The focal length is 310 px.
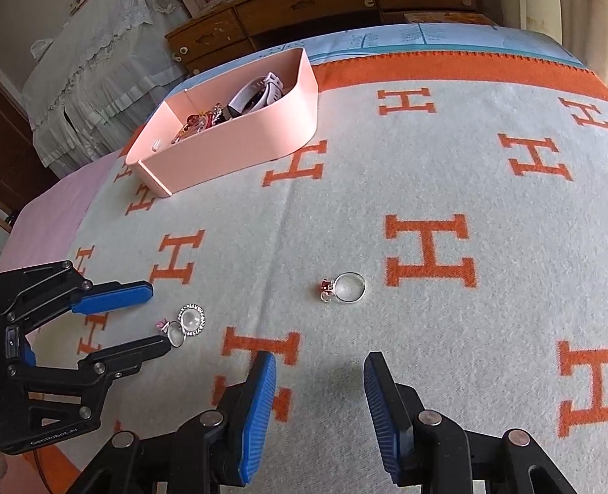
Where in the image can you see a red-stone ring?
(345,287)

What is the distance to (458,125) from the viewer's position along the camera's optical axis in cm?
19.3

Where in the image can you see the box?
(246,146)

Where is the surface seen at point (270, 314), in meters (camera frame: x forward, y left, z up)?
(0.161, 0.018, -0.036)

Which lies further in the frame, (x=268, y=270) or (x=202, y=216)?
(x=202, y=216)

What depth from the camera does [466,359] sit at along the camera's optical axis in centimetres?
11.3

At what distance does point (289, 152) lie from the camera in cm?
23.2

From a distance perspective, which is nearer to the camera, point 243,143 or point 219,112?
point 243,143

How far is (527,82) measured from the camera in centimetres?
20.2

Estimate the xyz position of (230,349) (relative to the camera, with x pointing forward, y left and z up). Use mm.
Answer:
(157, 41, -56)

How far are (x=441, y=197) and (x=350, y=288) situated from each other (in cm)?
7.7

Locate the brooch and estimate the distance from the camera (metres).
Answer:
[192,320], 0.174 metres

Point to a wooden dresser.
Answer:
(306, 3)

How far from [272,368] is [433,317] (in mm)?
77

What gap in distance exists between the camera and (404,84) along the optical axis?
24.3 centimetres

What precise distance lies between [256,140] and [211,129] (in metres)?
0.035

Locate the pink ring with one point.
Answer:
(163, 326)

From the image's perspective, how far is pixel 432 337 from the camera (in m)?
0.125

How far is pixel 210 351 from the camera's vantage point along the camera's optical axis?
6.33 inches

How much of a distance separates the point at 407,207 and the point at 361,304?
64mm

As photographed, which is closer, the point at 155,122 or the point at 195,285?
the point at 195,285

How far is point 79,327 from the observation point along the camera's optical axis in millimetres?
224
